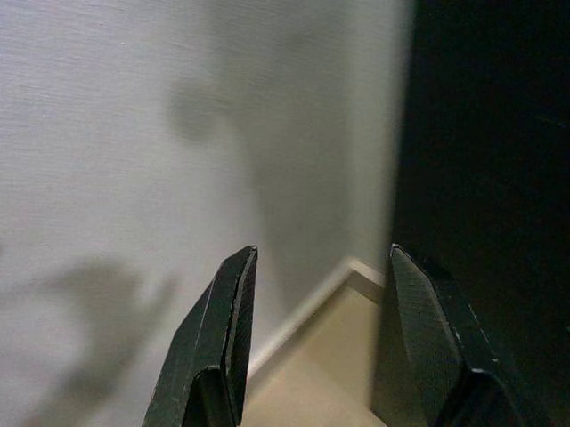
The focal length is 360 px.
depth from camera for the point at 201,229
Report lengths in inches. Tell me briefly.
Answer:
17.9 inches, roughly.
What is the distance between the camera and the point at 150,413 (inches)? Tell me briefly.
Answer:
Estimated at 2.5 inches.
how far is the point at 76,82 from the point at 150,413 in real life
Report lengths in inches. Tell me briefly.
Answer:
Best guess: 12.1 inches.
